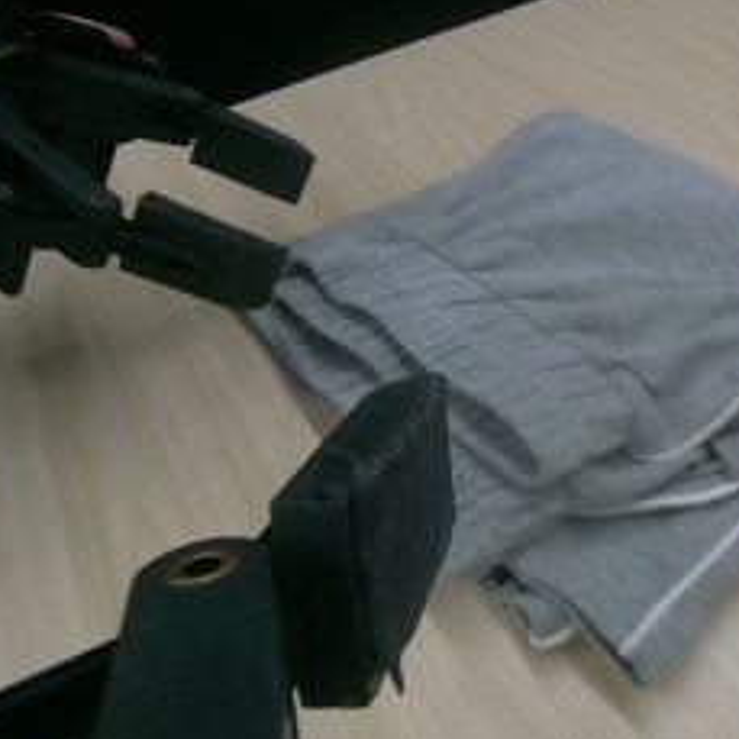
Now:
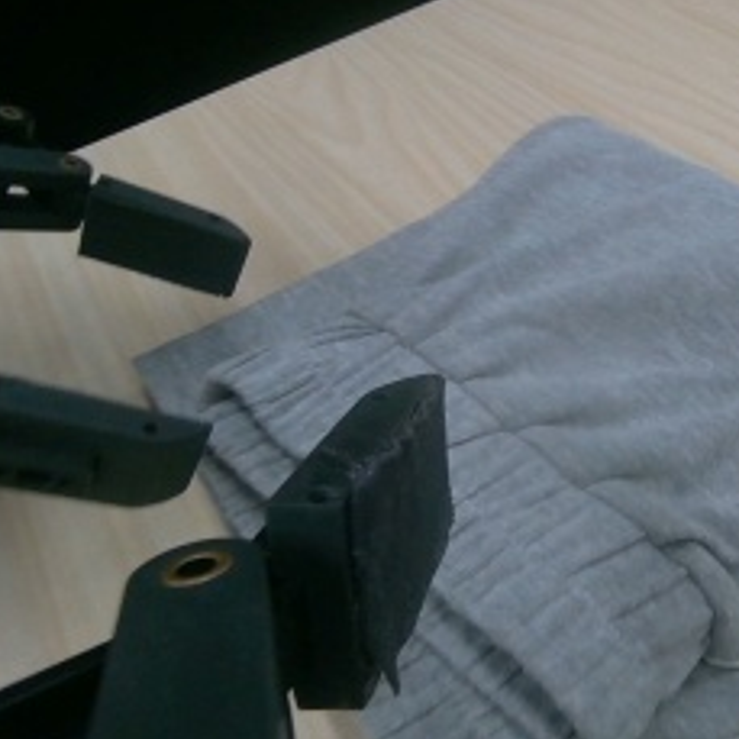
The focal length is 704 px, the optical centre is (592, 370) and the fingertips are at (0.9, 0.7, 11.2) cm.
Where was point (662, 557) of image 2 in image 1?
[599, 374]
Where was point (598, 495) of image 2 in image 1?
[559, 340]
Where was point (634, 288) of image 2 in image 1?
[596, 216]
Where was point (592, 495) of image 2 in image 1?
[555, 340]
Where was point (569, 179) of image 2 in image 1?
[556, 151]
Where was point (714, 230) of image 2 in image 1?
[660, 183]
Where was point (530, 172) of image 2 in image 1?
[527, 146]
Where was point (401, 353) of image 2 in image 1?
[423, 253]
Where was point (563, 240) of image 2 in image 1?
[547, 187]
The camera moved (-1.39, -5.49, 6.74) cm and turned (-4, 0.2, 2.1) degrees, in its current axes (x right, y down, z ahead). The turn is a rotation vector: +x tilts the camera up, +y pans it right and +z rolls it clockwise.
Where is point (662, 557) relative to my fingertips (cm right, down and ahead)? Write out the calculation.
Same point in image 1: (599, 374)
Lens distortion: small
Corrected for the turn = (599, 374) rotated by (4, -0.2, -2.1) degrees = (596, 325)
Shift in y = 325 - 557 = -232 px
Pixels from centre = 325 - 370 = -45 px
Depth = (focal length * move down - pixels from centre * move ahead) / shift = (704 * (-5.49) - (-45) * 6.74) / (-232) = (-3864.96 - (-303.3)) / (-232) = -3561.66 / (-232) = 15.4 cm
Right of the camera = (x - centre x) * depth / focal length = (662 - 592) * 15.4 / 704 = 1.5 cm
Down from the camera = (y - centre y) * depth / focal length = (557 - 370) * 15.4 / 704 = 4.1 cm
Offset = (right, down, depth) - fingertips = (1.5, 4.1, 15.4) - (0.9, 0.7, 11.2) = (0.6, 3.4, 4.2) cm
Between the fingers? no
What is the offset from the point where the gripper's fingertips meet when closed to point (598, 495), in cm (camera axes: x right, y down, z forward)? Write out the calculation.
Same point in image 1: (559, 340)
Lens distortion: small
Corrected for the turn = (559, 340) rotated by (4, -0.2, -2.1) degrees = (554, 292)
Shift in y = 292 - 495 = -203 px
Pixels from centre = 292 - 370 = -78 px
Depth = (focal length * move down - pixels from centre * move ahead) / shift = (704 * (-5.49) - (-78) * 6.74) / (-203) = (-3864.96 - (-525.72)) / (-203) = -3339.24 / (-203) = 16.4 cm
Right of the camera = (x - centre x) * depth / focal length = (598 - 592) * 16.4 / 704 = 0.1 cm
Down from the camera = (y - centre y) * depth / focal length = (495 - 370) * 16.4 / 704 = 2.9 cm
Offset = (right, down, depth) - fingertips = (0.1, 2.9, 16.4) - (0.9, 0.7, 11.2) = (-0.8, 2.2, 5.2) cm
Between the fingers? no
